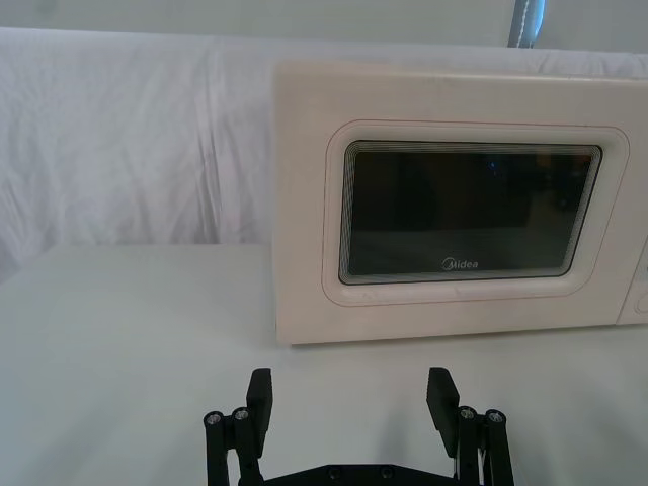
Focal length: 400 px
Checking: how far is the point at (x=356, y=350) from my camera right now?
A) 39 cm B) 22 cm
A) 39 cm
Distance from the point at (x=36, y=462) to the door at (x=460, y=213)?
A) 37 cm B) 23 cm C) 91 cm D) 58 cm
A) 37 cm
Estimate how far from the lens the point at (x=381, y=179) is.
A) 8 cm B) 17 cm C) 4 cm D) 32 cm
D) 32 cm
